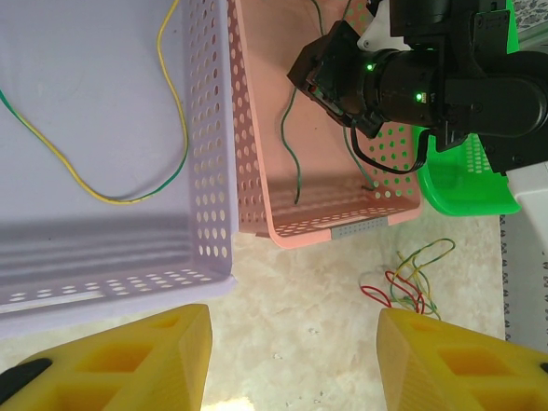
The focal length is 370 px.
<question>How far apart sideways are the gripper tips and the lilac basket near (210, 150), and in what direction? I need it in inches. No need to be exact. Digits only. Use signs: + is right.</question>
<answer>-3</answer>
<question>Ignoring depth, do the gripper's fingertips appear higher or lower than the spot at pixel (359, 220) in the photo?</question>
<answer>lower</answer>
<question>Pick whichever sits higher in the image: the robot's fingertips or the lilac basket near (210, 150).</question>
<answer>the lilac basket near (210, 150)</answer>
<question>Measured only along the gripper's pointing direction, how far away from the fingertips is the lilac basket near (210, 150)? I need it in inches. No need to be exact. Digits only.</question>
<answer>9</answer>
